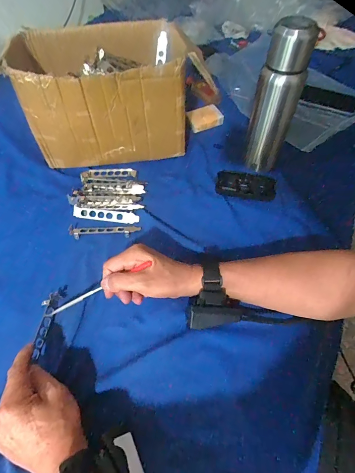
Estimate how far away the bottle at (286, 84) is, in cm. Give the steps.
Opposite edges: (301, 16), (255, 171)
Real span ≈ 27.7 cm
Apparent span = √((301 - 255)² + (171 - 16)²) = 162 px
Focal length ≈ 280 px
Distance = focal length × real span / apparent span = 280 × 27.7 / 162 = 47.9 cm
